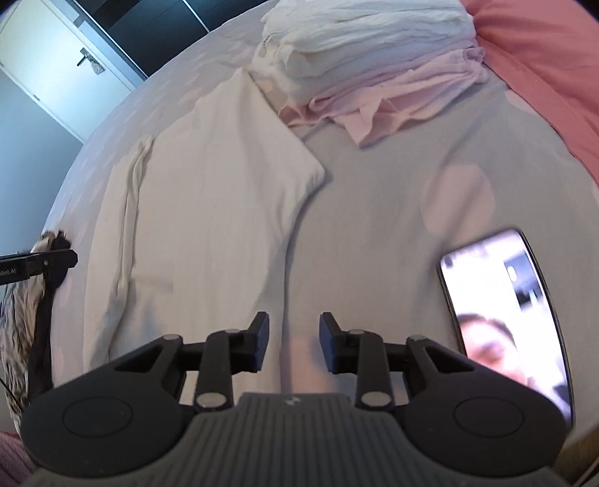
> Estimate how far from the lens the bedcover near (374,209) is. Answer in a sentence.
The distance between the lens and the bedcover near (374,209) is 0.221 m.
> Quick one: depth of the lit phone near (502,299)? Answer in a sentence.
The camera depth at the lit phone near (502,299) is 0.143 m.
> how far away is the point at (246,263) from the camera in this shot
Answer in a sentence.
The distance between the lens and the point at (246,263) is 0.252 m.
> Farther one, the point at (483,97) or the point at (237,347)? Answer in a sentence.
In this photo, of the point at (483,97) and the point at (237,347), the more distant one is the point at (483,97).
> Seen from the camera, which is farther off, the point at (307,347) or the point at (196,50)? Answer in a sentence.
Comparing the point at (307,347) with the point at (196,50), the object at greater depth is the point at (196,50).
